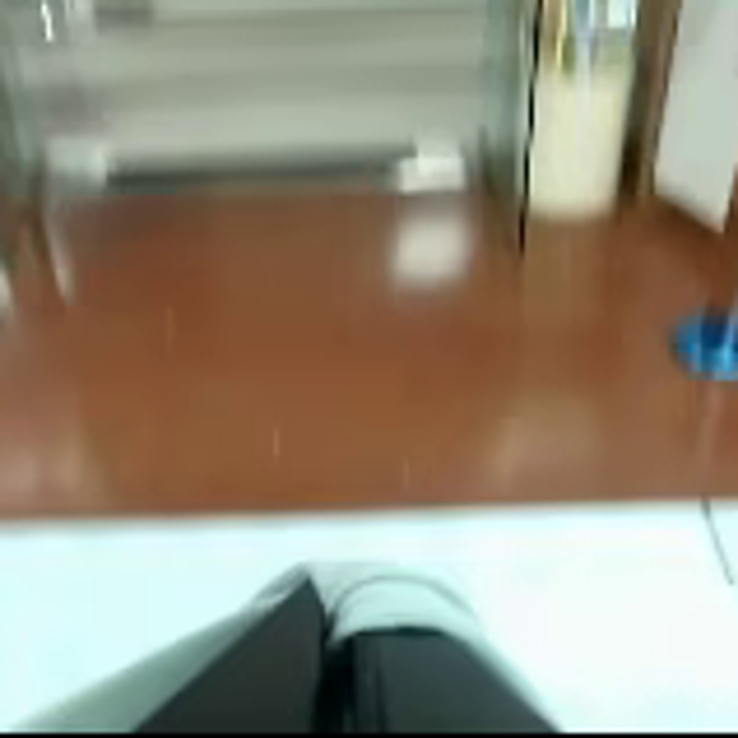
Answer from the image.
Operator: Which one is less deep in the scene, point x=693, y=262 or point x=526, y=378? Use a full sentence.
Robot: Of the two, point x=693, y=262 and point x=526, y=378, the one nearest the camera is point x=526, y=378.
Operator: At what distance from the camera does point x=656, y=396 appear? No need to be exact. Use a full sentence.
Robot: By my estimate, point x=656, y=396 is 1120 mm from the camera.
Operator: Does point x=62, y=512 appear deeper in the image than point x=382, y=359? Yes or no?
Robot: No
